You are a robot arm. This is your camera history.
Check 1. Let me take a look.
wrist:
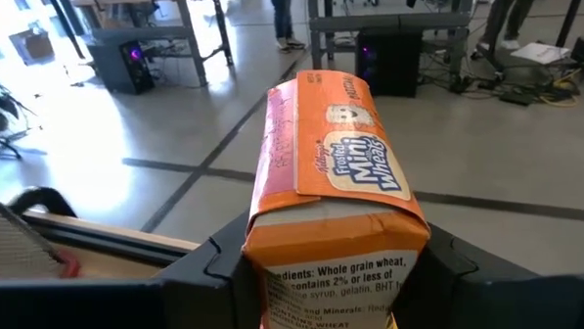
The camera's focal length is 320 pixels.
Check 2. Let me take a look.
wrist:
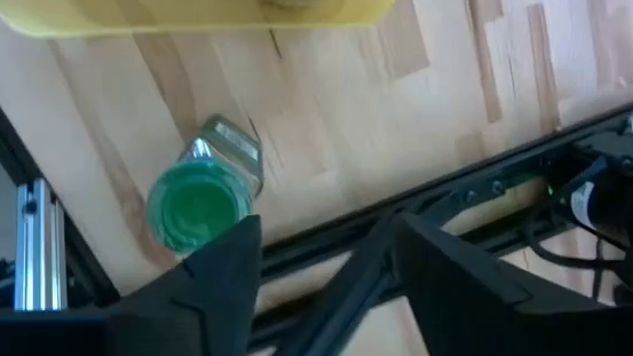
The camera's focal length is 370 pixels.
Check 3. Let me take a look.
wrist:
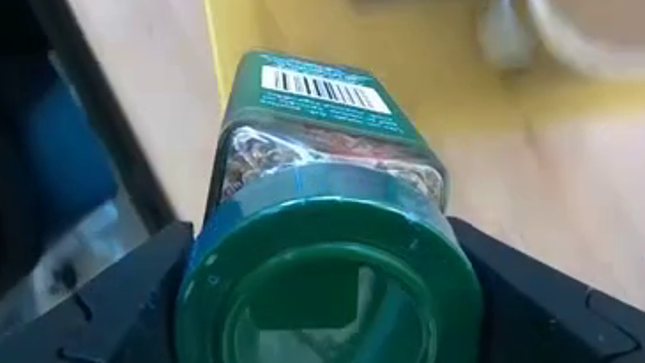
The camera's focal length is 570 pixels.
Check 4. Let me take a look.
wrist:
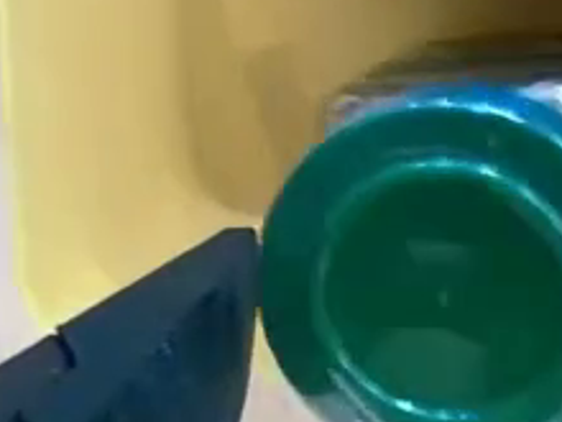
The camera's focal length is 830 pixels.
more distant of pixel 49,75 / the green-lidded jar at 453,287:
Pixel 49,75
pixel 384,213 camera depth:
0.3 ft
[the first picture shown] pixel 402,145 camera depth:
6.5 ft
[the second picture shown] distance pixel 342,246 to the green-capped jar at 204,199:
0.5 ft
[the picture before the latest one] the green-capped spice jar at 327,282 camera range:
0.3 ft
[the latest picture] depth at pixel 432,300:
0.3 ft
